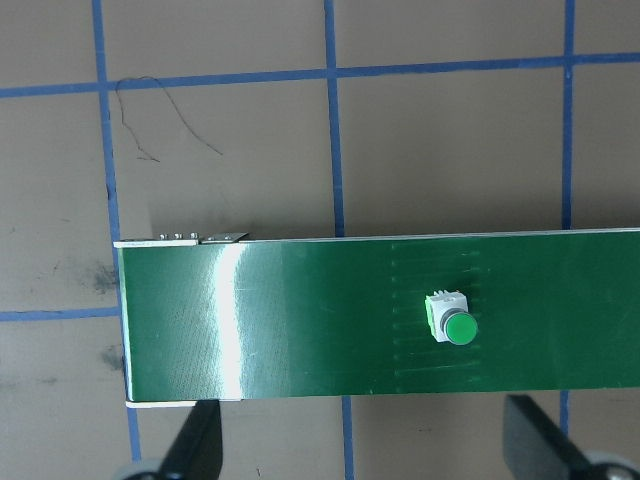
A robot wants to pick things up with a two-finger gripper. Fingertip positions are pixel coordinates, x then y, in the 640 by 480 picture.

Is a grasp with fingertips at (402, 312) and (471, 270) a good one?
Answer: No

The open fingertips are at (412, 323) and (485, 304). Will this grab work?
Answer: Yes

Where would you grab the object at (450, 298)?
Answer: [[419, 321], [478, 309]]

